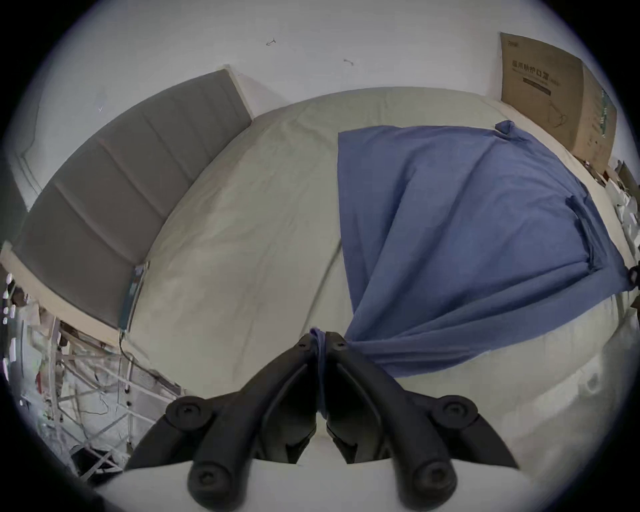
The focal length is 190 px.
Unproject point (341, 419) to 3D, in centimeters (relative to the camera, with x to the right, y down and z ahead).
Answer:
(1.1, 8.1, 7.1)

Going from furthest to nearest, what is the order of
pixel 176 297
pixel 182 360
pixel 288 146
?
pixel 288 146 > pixel 176 297 > pixel 182 360

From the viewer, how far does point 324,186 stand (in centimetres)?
26.8

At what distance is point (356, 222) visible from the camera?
0.690ft

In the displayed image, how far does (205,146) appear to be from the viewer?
53.3cm

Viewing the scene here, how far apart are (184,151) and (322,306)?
25.48 inches

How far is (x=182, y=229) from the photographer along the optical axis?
1.097 ft

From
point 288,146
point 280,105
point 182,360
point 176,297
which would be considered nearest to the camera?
point 182,360

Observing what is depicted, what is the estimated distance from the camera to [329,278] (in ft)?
0.602

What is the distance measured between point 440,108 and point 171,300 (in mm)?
814

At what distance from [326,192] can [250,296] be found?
0.565 ft

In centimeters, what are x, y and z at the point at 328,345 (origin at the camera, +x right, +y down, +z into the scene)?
(0.4, 4.4, 8.8)

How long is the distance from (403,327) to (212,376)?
193mm

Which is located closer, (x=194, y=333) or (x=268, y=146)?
(x=194, y=333)

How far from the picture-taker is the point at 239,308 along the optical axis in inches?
7.48

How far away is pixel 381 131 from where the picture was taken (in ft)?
1.036

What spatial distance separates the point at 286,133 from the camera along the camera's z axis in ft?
1.525

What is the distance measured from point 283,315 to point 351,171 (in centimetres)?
22.3

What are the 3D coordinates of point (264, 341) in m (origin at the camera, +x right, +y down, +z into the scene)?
(-0.053, 0.080, 0.163)

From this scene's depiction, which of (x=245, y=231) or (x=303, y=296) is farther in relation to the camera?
(x=245, y=231)

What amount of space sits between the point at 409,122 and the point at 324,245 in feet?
1.290

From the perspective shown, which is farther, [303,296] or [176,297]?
[176,297]

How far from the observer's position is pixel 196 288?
22.4cm
